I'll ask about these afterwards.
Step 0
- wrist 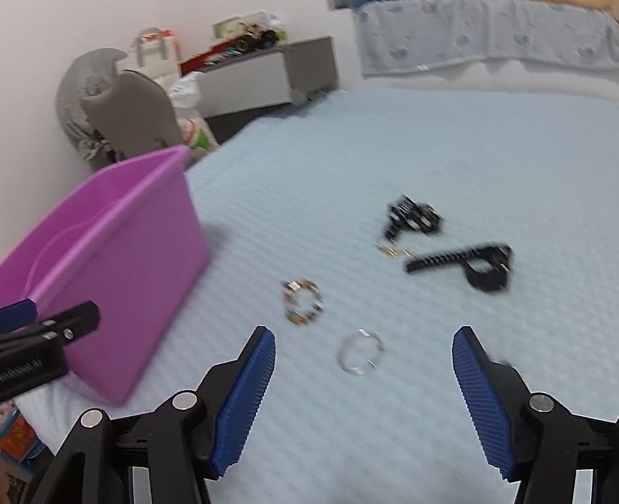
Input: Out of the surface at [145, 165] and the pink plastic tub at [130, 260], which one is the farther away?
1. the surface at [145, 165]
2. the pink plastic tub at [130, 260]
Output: 1
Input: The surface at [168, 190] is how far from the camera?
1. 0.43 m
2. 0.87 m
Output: 1
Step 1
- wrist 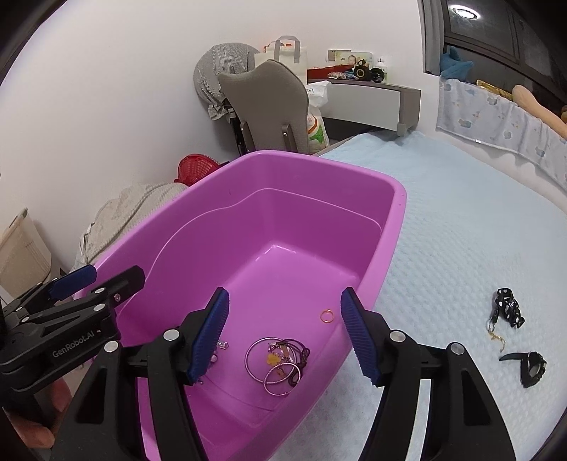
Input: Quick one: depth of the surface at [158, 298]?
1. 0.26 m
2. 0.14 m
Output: 1
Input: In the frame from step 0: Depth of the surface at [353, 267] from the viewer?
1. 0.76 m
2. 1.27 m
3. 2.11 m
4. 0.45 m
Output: 4
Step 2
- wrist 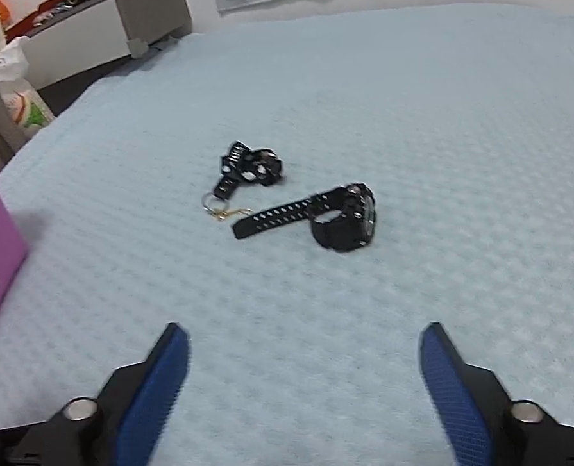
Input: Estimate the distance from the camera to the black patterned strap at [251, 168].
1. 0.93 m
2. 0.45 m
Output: 2
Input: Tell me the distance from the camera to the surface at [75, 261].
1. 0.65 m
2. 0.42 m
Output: 2
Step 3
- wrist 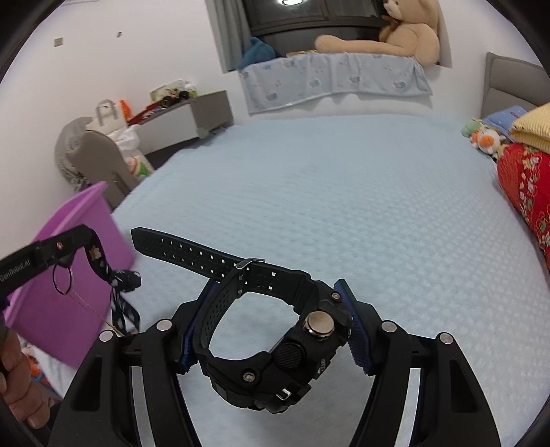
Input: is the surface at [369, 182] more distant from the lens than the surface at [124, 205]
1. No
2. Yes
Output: 1
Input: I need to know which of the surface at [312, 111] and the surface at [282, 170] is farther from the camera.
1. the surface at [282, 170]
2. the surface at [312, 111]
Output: 2
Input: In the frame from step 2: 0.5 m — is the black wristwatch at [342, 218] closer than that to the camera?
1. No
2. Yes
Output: 2
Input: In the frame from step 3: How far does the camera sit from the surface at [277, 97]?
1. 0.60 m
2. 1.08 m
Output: 2
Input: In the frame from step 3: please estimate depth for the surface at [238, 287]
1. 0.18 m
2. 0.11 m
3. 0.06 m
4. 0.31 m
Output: 2
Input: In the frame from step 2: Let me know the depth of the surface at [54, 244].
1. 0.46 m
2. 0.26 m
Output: 1
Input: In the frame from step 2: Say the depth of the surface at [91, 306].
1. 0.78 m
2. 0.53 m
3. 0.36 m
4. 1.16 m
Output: 3
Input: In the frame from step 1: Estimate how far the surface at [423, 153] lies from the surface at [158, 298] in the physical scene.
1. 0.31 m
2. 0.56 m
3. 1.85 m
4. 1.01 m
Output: 4
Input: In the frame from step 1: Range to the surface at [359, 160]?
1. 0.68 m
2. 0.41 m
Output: 1
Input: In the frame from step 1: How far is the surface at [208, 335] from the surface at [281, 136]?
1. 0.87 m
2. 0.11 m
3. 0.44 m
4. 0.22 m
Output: 1
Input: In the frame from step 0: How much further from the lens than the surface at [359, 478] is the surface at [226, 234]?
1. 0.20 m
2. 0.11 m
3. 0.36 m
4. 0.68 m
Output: 3
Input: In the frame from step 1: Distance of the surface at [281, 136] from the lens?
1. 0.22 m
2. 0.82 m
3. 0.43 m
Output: 2
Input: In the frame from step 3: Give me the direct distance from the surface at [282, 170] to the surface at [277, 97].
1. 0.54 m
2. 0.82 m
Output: 2
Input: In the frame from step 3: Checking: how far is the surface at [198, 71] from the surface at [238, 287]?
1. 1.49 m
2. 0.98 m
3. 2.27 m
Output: 1
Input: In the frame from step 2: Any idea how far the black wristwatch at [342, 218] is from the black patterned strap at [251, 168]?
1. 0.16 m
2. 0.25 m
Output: 1
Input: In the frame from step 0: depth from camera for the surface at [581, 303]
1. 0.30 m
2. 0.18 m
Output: 1
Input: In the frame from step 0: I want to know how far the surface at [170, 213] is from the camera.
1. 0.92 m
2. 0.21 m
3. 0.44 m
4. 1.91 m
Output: 3
